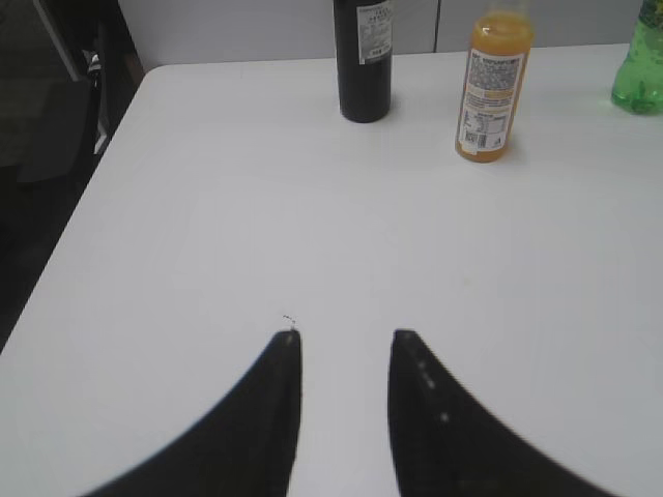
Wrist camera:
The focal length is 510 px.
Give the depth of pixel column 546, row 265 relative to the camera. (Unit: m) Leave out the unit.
0.423
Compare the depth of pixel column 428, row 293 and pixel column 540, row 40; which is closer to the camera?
pixel column 428, row 293
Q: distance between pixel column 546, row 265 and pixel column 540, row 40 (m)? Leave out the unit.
0.364
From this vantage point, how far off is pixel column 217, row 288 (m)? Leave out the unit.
0.424
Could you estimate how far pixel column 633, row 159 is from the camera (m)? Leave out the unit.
0.507
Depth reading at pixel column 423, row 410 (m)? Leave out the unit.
0.085
